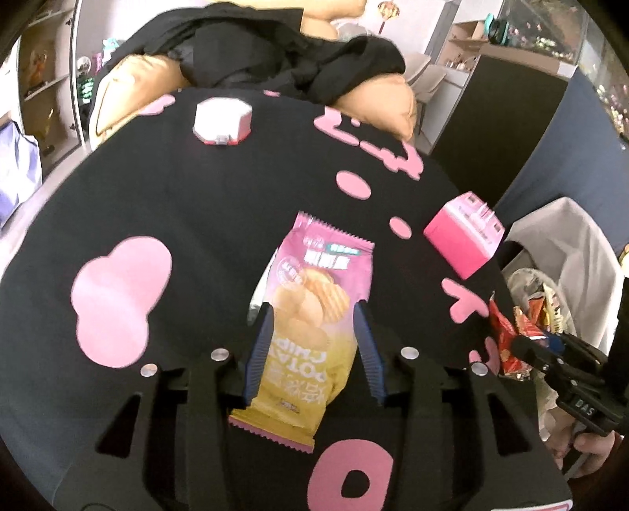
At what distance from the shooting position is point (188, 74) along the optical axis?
370 mm

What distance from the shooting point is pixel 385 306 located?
0.167 metres

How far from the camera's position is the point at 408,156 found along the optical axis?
38.2cm

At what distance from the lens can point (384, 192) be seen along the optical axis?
0.267 meters

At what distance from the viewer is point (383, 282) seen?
18.0cm

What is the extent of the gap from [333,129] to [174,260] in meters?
0.310

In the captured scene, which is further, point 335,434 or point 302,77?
point 302,77

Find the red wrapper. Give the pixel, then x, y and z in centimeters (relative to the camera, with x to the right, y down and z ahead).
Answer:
[505, 338], at (16.1, 7.2, 14.2)

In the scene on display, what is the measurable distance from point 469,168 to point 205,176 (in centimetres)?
65.9

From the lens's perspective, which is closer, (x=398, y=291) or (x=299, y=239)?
(x=299, y=239)

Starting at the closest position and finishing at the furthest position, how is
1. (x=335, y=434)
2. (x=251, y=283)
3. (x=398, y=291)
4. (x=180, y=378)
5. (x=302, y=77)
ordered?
(x=180, y=378)
(x=335, y=434)
(x=251, y=283)
(x=398, y=291)
(x=302, y=77)

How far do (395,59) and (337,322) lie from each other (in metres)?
0.564

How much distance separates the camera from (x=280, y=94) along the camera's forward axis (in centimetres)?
35.3

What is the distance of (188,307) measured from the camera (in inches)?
4.81

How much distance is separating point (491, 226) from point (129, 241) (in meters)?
0.346

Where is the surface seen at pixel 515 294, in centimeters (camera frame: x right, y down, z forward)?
(29.3, 6.2, 25.0)

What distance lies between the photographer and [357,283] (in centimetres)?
14.1

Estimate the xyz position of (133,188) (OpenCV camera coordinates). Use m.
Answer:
(-0.150, -0.053, 0.157)
